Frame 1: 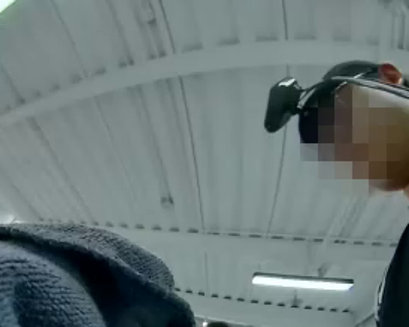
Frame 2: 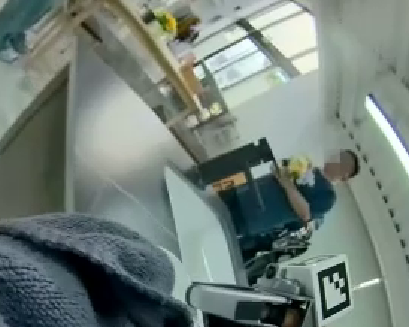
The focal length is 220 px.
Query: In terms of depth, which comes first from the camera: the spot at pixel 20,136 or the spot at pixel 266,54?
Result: the spot at pixel 20,136
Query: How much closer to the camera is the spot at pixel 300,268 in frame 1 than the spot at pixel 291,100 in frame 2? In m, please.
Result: 2.28 metres
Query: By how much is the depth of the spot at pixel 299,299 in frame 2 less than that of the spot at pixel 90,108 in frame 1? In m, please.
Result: 1.70 metres
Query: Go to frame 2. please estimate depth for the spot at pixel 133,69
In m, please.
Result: 2.92 metres
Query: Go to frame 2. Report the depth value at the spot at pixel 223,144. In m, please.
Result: 4.73 metres
